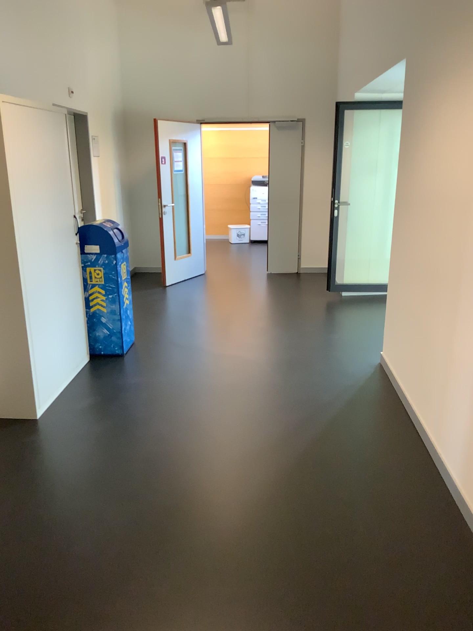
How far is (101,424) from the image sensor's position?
3207mm

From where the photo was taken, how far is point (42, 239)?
331cm

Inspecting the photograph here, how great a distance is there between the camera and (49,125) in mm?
3379

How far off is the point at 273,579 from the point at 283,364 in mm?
2178

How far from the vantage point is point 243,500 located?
247cm

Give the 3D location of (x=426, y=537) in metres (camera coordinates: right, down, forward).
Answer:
(0.80, 0.95, 2.23)

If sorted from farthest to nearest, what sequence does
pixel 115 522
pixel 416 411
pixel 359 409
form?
pixel 359 409 > pixel 416 411 > pixel 115 522

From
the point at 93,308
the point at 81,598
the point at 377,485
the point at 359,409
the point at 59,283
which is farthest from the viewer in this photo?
the point at 93,308

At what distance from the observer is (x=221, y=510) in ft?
7.90

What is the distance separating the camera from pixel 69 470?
2.73 m

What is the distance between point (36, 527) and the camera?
2.31m

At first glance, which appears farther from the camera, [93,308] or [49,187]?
[93,308]

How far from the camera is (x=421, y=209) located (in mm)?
3051

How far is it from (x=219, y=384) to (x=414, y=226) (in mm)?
1685

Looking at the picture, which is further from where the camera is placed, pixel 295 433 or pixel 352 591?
pixel 295 433

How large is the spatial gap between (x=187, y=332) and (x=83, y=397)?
1491mm

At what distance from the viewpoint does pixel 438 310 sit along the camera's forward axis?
2.76 metres

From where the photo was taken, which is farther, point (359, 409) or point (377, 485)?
point (359, 409)

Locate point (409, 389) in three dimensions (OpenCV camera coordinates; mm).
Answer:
(1046, 462, 3193)

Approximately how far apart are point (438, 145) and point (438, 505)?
1801 millimetres

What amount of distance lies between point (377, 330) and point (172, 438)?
254 centimetres

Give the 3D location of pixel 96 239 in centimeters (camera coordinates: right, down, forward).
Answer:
(-110, -58, 407)

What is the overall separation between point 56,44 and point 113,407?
332cm
